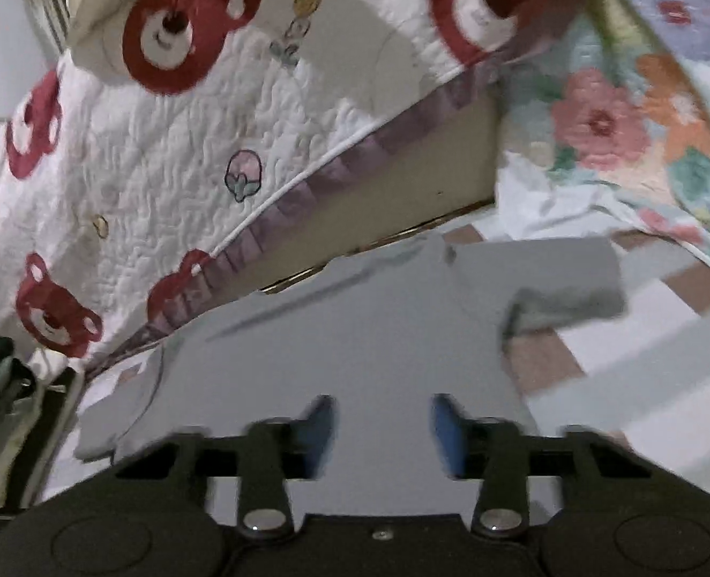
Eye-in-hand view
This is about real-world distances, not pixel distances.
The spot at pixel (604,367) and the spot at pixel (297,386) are 0.311 metres apart.
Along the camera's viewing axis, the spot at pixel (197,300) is 0.667 metres out.
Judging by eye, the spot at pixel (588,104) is 0.464 metres from the camera.
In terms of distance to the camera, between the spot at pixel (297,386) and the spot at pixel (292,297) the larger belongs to the spot at pixel (292,297).
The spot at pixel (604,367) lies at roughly 0.283 metres from the camera.
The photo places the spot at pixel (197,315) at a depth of 0.682 metres.
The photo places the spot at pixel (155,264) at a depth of 0.631 metres.
